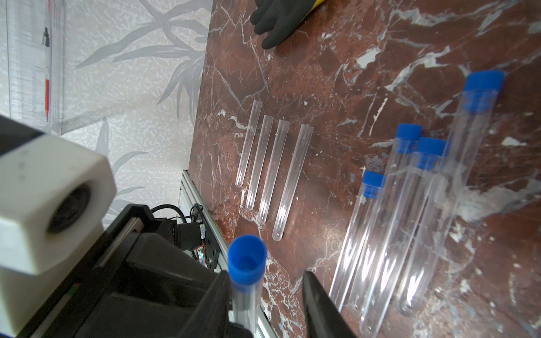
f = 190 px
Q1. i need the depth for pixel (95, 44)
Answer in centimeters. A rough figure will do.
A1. 50 cm

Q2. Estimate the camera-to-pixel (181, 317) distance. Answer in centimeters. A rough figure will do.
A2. 10 cm

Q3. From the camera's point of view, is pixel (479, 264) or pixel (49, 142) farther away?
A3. Pixel (479, 264)

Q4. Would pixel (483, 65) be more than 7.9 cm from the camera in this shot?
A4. Yes

